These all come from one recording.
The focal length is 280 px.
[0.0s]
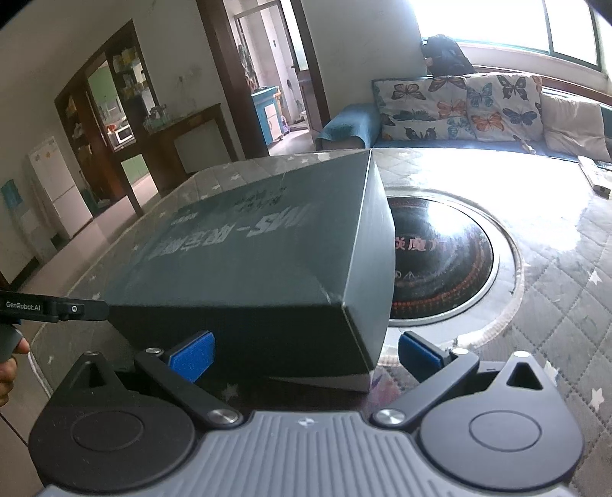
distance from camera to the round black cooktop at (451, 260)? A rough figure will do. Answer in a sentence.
It's 0.3 m away.
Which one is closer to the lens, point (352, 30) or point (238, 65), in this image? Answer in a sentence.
Point (352, 30) is closer to the camera.
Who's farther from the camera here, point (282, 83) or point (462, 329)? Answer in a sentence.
That would be point (282, 83).
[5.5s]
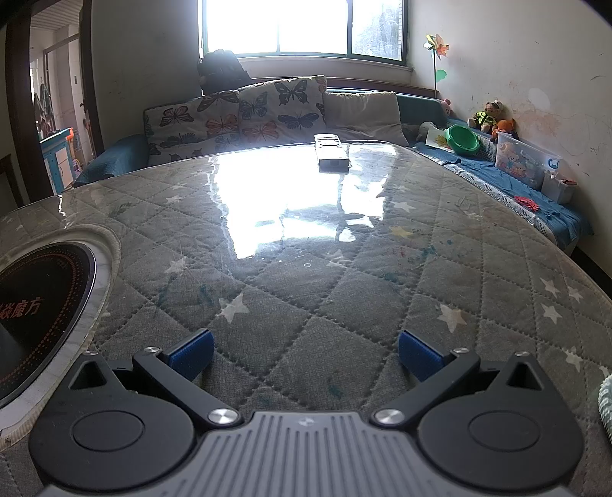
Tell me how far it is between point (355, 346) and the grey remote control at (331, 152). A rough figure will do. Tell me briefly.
0.4 m
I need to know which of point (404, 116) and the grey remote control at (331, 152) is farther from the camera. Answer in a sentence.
My answer is point (404, 116).
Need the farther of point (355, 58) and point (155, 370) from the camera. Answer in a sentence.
It would be point (355, 58).
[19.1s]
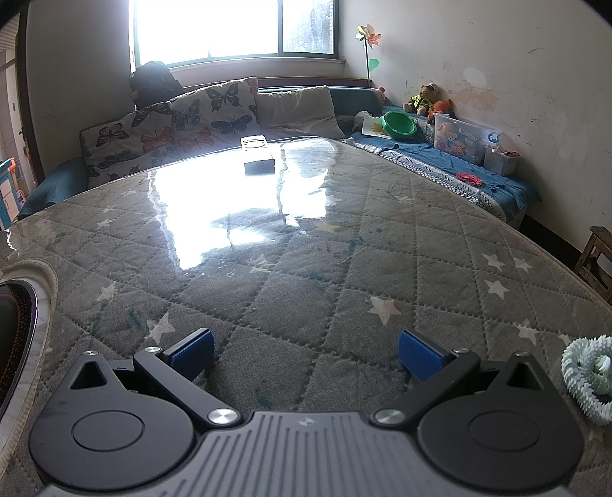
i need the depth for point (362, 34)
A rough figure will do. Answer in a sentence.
It's about 1.9 m away.
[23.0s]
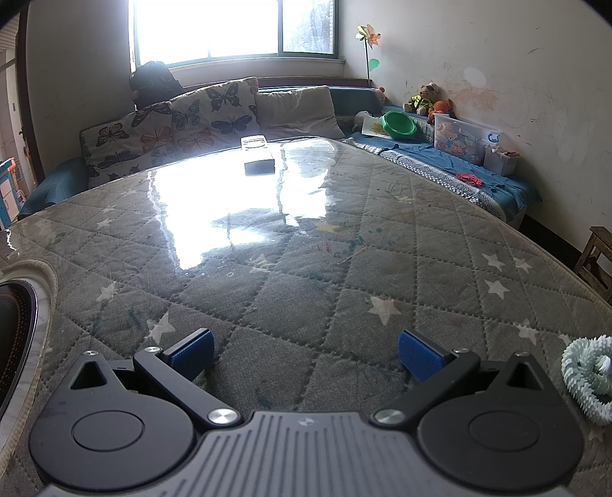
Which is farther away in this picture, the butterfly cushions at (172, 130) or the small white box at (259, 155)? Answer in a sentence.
I'd go with the butterfly cushions.
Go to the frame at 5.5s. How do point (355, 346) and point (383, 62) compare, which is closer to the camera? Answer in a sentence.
It's point (355, 346).
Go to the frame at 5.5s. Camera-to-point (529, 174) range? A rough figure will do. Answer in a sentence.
It's roughly 1.3 m from the lens.
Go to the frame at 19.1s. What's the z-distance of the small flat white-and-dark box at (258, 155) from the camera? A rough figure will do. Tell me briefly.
0.4 m or so.
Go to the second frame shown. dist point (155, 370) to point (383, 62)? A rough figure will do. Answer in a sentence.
It's about 3.2 m.
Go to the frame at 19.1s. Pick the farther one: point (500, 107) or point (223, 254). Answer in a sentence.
Point (500, 107) lies farther out.
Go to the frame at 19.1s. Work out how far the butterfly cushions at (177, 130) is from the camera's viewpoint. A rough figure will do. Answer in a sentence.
The camera is 1.4 m from the butterfly cushions at (177, 130).
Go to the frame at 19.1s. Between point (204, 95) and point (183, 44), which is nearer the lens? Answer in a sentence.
Point (204, 95) is nearer.
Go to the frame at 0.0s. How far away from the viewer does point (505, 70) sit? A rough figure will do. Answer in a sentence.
That's 1.4 m.
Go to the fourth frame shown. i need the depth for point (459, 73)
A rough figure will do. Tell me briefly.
Approximately 1.5 m.
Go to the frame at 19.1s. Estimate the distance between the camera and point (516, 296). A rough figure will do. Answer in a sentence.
Its depth is about 0.2 m.
